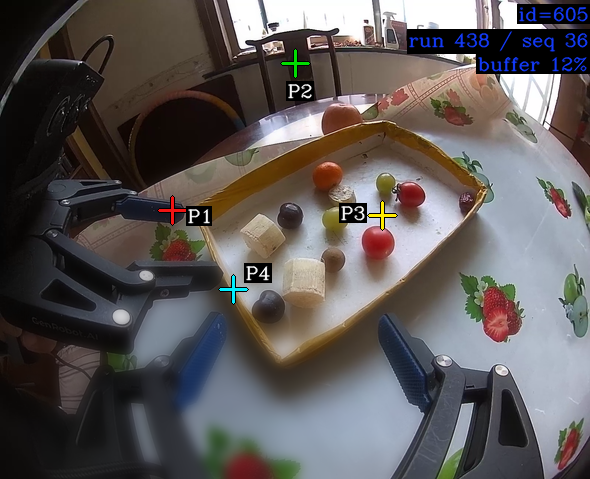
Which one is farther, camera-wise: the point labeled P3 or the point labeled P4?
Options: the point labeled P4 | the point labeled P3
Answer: the point labeled P3
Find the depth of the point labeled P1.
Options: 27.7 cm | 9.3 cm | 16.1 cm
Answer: 16.1 cm
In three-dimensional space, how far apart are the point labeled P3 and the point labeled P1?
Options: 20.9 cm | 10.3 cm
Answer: 20.9 cm
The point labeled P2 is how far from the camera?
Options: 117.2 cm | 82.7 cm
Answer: 82.7 cm
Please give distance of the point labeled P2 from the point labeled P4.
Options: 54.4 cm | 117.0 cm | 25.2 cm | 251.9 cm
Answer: 117.0 cm
